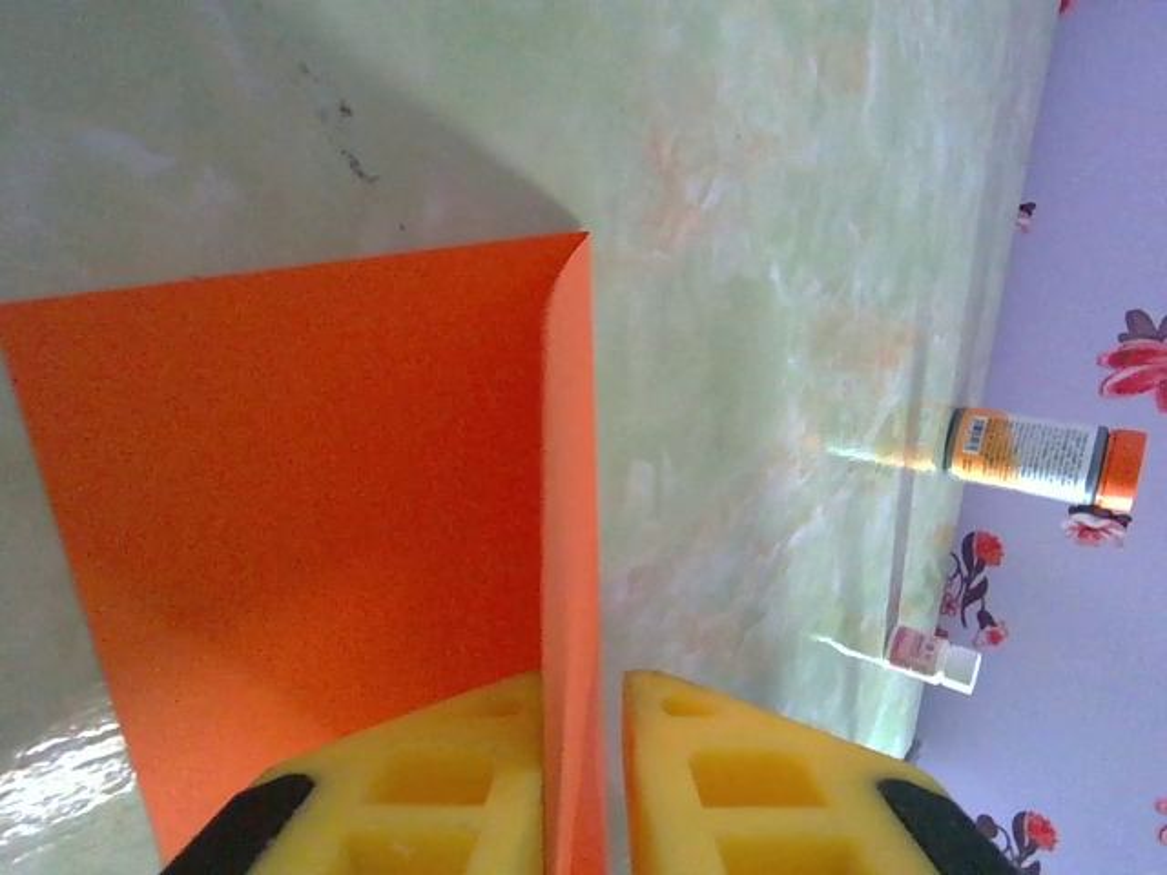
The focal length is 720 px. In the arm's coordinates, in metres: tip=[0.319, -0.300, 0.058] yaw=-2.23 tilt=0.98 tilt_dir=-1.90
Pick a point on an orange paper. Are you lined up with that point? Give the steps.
Orange paper: pixel (318, 473)
Spot straight below the gripper: (391, 580)
Offset right in the image ≈ -0.012 m
Offset up in the image ≈ 0.021 m
Image right, in the arm's axes = (cos(yaw), sin(yaw)) = (cos(-2.23), sin(-2.23)) = (-0.612, -0.790)
Image up, in the arm's axes = (-sin(yaw), cos(yaw)) = (0.790, -0.612)
Move = offset right × image right + offset up × image up = -0.012 × (-0.612, -0.790) + 0.021 × (0.790, -0.612) = (0.024, -0.003) m
Goal = tip + move = (0.319, -0.300) + (0.024, -0.003) = (0.343, -0.303) m
Length of the move = √(0.024² + (-0.003)²) = 0.024 m
Lined up (within 0.02 m)? 0.024 ≥ 0.02, so no
